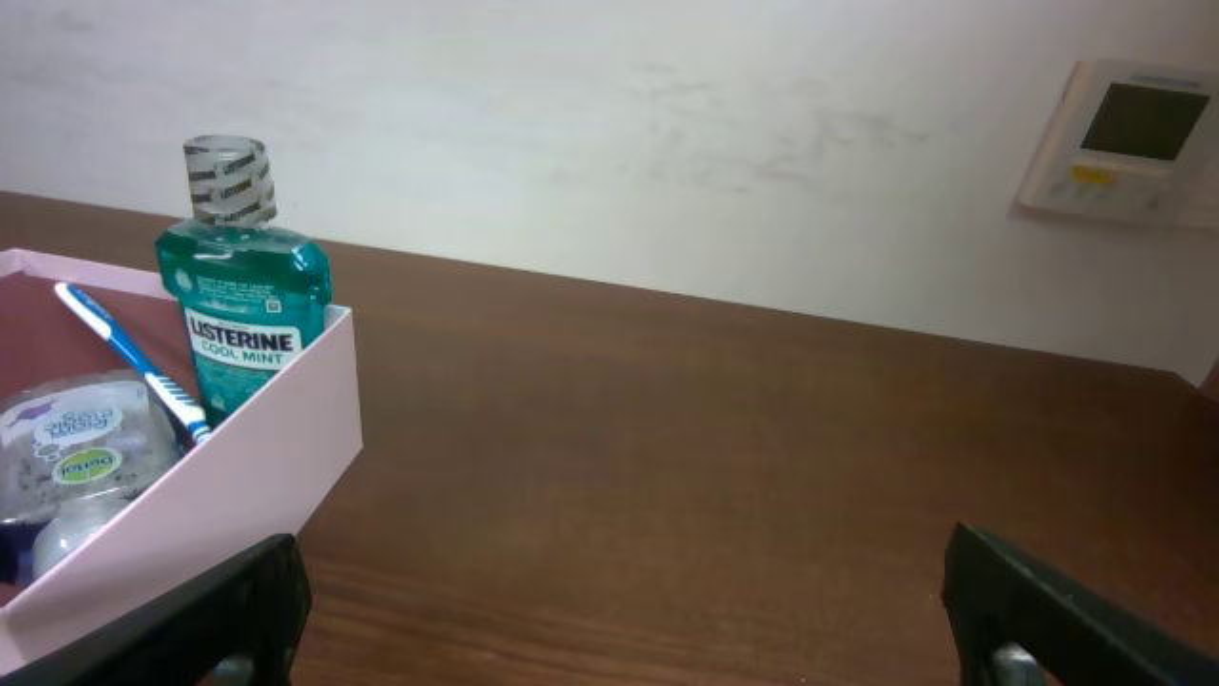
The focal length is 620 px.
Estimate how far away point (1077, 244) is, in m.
0.568
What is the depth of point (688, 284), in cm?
62.3
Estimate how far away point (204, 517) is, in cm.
22.9
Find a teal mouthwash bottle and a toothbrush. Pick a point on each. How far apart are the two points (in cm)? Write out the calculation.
Teal mouthwash bottle: pixel (242, 267), depth ~ 27.7 cm
Toothbrush: pixel (82, 305), depth ~ 32.7 cm
Offset across the image ~ 11.7 cm
Depth offset = 32.7 - 27.7 = 5.0 cm
Total distance = sqrt(offset across the image**2 + depth offset**2) = sqrt(11.7**2 + 5.0**2) = 12.7 cm
